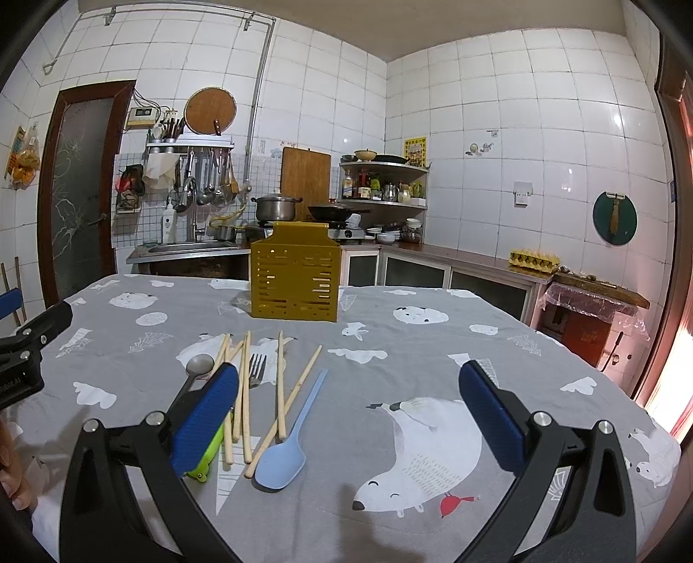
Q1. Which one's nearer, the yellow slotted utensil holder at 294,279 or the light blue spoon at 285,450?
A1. The light blue spoon.

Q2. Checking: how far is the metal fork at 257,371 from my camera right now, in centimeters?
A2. 28.8 cm.

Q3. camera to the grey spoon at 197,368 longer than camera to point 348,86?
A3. No.

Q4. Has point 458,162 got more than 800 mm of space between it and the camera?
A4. Yes.

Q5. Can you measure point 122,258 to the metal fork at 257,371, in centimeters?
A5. 165.5 cm.

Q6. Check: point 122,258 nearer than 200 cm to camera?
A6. Yes.

